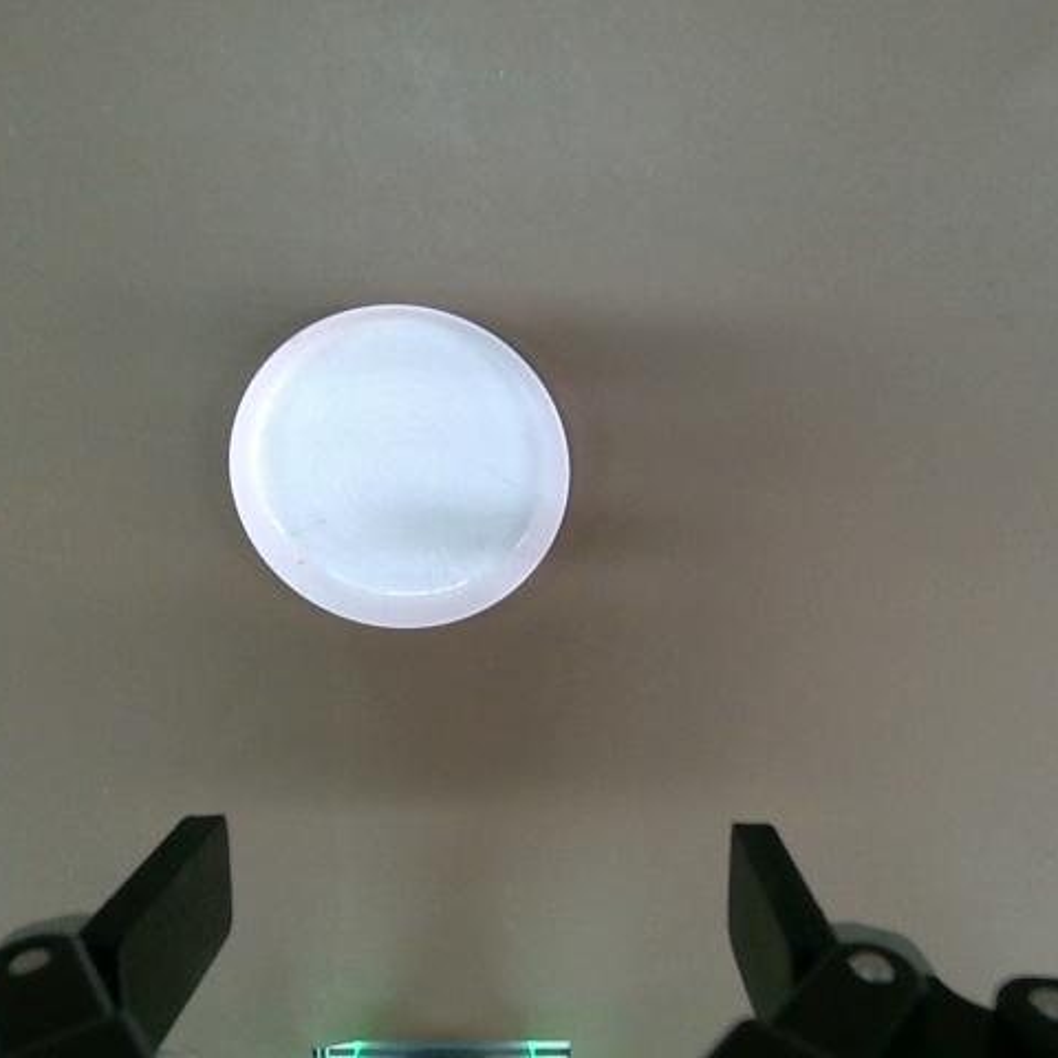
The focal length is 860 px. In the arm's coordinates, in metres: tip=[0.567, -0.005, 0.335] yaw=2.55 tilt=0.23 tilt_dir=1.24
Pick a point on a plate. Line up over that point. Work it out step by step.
Plate: pixel (397, 441)
Where the gripper would land: (481, 442)
Gap right in the picture ≈ -0.047 m
Gap up in the picture ≈ 0.001 m
Picture right, in the arm's axes = (cos(yaw), sin(yaw)) = (cos(2.55), sin(2.55)) = (-0.830, 0.558)
Picture up, in the arm's axes = (-sin(yaw), cos(yaw)) = (-0.558, -0.830)
Move = gap right · picture right + gap up · picture up = -0.047 · (-0.830, 0.558) + 0.001 · (-0.558, -0.830) = (0.038, -0.027) m
New position = tip + move = (0.567, -0.005) + (0.038, -0.027) = (0.605, -0.032) m
Length of the move = √(0.038² + (-0.027)²) = 0.047 m
Lined up already (within 0.02 m)? 0.047 ≥ 0.02, so no
